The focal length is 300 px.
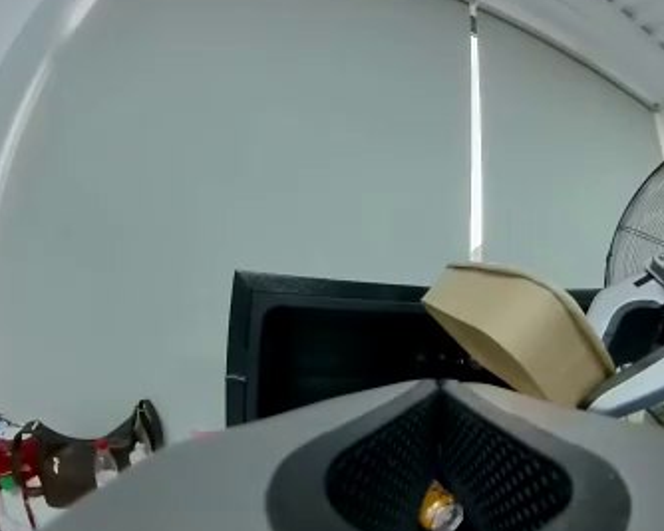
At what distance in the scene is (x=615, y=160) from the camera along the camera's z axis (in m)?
1.104

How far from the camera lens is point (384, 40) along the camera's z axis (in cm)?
101.9

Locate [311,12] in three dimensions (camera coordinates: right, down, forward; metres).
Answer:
(-0.149, -0.989, 0.998)

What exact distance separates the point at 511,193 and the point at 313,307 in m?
1.048

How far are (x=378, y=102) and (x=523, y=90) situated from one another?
75.6cm

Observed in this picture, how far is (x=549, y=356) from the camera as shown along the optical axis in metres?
0.133

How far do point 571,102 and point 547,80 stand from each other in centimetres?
18.5

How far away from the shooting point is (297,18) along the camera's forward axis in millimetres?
992

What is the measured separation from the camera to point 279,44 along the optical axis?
97.7 cm

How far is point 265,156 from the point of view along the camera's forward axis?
0.947 m

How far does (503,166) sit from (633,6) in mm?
1622

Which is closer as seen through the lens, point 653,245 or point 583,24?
point 653,245

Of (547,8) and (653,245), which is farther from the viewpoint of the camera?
(547,8)

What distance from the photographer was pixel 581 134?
1.084 metres

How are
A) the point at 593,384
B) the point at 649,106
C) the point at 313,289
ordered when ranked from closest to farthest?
the point at 593,384 → the point at 313,289 → the point at 649,106

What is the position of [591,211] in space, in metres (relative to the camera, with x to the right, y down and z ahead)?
(1.213, -0.245, 1.056)

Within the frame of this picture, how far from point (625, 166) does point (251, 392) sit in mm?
2020

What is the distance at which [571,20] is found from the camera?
0.993 meters

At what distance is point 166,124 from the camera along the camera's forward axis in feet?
3.024

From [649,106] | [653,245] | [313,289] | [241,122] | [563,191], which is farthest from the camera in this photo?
[649,106]

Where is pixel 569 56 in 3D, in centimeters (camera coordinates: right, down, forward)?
(130.0, -124.1, 112.6)

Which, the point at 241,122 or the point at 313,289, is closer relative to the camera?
the point at 313,289

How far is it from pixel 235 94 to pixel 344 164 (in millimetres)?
446
